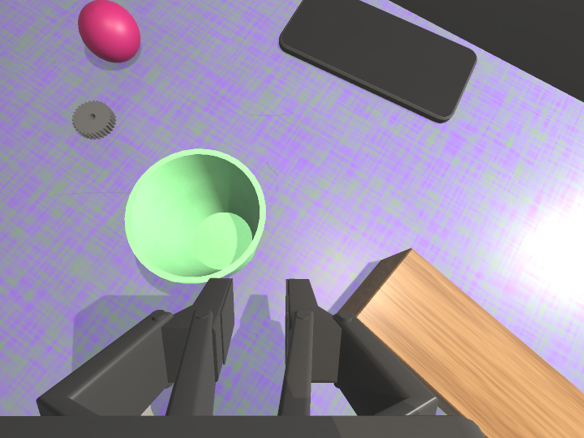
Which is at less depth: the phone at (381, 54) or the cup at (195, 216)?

cup

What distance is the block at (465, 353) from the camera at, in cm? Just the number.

17

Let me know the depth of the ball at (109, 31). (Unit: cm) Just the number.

24

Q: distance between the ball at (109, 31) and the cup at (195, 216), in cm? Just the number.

15

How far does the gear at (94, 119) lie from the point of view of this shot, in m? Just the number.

0.25

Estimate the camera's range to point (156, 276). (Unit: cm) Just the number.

23

